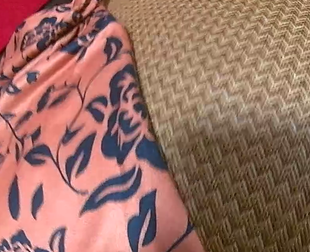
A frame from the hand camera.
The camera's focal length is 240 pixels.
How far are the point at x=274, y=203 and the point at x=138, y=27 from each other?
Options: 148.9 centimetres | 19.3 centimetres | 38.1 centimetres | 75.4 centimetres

19.3 centimetres

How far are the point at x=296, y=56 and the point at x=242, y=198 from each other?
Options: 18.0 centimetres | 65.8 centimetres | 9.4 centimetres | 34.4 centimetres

9.4 centimetres

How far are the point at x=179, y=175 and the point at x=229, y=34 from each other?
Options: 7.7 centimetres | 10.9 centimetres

10.9 centimetres

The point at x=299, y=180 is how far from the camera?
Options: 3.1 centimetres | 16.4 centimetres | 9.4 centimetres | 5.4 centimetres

9.4 centimetres

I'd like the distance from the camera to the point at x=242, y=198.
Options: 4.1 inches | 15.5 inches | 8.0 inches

4.1 inches

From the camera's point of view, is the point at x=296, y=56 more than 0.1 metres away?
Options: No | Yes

Yes

